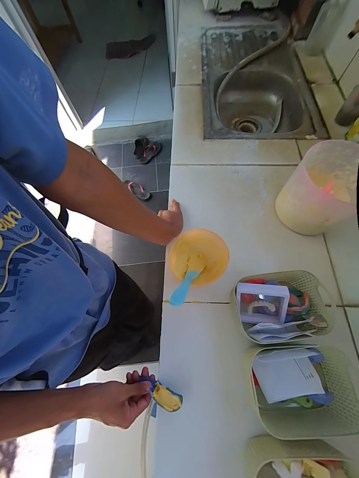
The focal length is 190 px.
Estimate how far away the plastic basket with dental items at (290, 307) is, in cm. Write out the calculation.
Edges: (235, 307), (334, 307)
Real size ≈ 19.9 cm
Size in pixels = 334 − 235 = 99 px
Distance from the camera = focal length × real size ÷ size in pixels = 190 × 19.9 ÷ 99 = 38.2 cm
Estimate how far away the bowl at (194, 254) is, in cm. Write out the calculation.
Edges: (167, 257), (229, 257)
Real size ≈ 13.9 cm
Size in pixels = 229 − 167 = 62 px
Distance from the camera = focal length × real size ÷ size in pixels = 190 × 13.9 ÷ 62 = 42.6 cm
